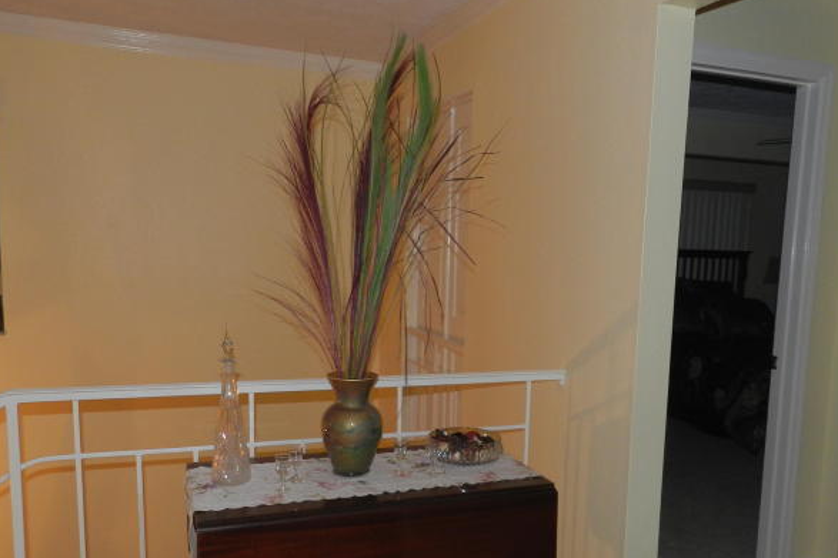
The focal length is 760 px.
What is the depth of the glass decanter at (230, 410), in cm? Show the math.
Endpoints: (228, 336), (227, 485)
Physical span ≈ 39.1 cm
Apparent span = √((228 - 227)² + (485 - 336)²) = 149 px
Depth = focal length · physical span / apparent span = 760 · 39.1 / 149 = 199.4 cm
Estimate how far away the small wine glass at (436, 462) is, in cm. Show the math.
Endpoints: (430, 443), (439, 477)
Physical span ≈ 10.1 cm
Apparent span = √((439 - 430)² + (477 - 443)²) = 35 px
Depth = focal length · physical span / apparent span = 760 · 10.1 / 35 = 219.3 cm
